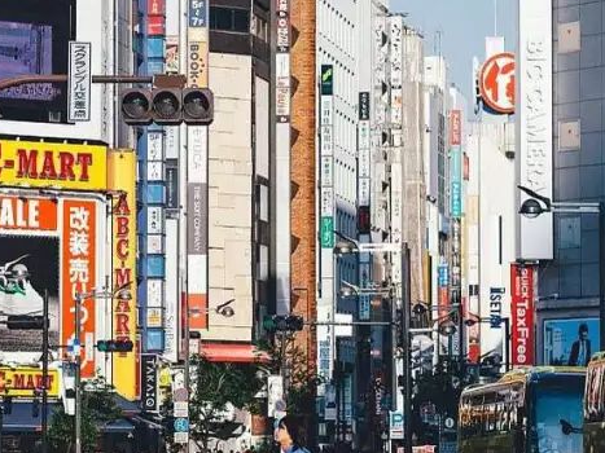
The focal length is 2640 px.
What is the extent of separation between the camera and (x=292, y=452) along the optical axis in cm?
2133

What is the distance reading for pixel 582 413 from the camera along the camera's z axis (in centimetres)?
4825

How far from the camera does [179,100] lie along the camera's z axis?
2861 cm

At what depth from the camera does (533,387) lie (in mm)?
48563

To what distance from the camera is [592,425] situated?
45590 mm

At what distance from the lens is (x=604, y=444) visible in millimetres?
44562

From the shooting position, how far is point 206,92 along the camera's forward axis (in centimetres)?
2894

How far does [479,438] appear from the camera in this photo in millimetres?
53110
